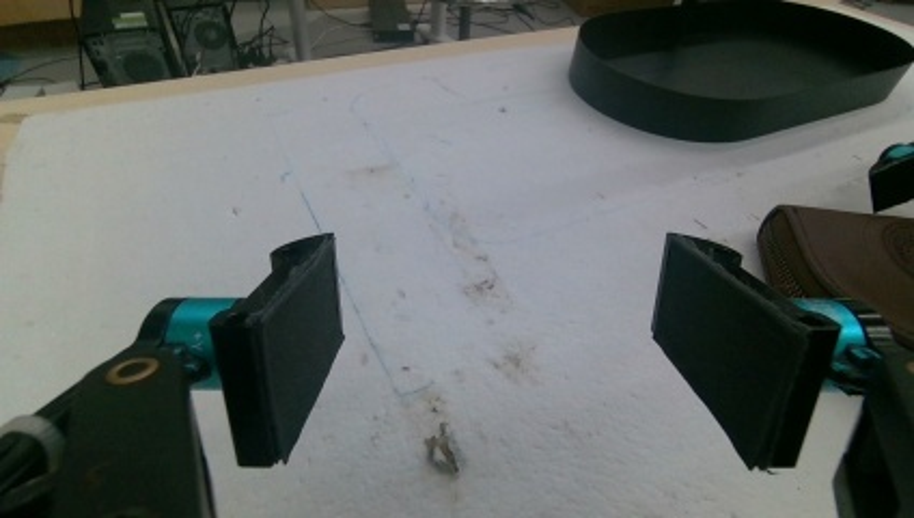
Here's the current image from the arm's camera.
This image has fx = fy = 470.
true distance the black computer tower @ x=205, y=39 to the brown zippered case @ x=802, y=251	154.3 cm
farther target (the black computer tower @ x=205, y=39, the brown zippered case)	the black computer tower
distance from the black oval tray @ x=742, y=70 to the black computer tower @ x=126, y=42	134.0 cm
